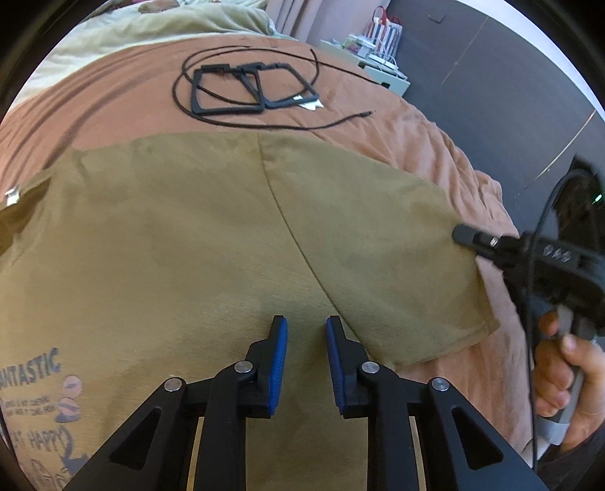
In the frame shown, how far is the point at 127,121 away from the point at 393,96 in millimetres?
436

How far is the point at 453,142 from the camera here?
902 millimetres

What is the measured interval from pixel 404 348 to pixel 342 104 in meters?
0.312

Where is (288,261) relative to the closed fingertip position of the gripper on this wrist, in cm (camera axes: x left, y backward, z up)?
(0.9, -0.5, 3.5)

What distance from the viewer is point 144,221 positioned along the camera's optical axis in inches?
4.70

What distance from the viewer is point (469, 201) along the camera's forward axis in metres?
0.252

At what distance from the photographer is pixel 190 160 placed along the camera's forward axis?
0.509 ft

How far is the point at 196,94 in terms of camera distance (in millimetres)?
204

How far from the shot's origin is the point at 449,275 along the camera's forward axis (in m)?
0.167

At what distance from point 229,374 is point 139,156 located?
18.0cm

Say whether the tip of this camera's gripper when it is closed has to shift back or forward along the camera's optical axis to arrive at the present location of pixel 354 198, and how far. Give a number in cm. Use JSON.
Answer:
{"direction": "forward", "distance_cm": 4.6}

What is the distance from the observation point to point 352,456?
0.087 metres

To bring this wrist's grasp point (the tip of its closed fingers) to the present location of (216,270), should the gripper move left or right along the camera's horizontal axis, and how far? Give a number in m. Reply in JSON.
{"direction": "left", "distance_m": 0.047}

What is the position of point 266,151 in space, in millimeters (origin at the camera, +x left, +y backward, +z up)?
(31, -178, 92)

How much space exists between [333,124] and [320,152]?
9.1cm

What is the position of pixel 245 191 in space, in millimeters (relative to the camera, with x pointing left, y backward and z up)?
(40, -154, 49)

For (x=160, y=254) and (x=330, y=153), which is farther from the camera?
(x=330, y=153)

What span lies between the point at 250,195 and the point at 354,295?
0.094 m

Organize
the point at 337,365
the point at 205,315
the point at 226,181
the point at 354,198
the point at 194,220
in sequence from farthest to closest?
the point at 354,198, the point at 226,181, the point at 194,220, the point at 205,315, the point at 337,365

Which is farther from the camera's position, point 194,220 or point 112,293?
point 194,220

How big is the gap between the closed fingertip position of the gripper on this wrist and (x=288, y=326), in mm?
16

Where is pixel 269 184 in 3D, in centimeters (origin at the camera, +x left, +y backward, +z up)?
(2.5, -16.2, 5.6)

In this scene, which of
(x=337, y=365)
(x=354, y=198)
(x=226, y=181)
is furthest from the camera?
(x=354, y=198)

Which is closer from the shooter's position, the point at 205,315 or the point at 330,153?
the point at 205,315

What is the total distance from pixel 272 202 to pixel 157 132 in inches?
5.94

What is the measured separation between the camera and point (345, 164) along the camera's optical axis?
0.640 ft

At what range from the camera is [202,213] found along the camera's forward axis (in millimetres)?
135
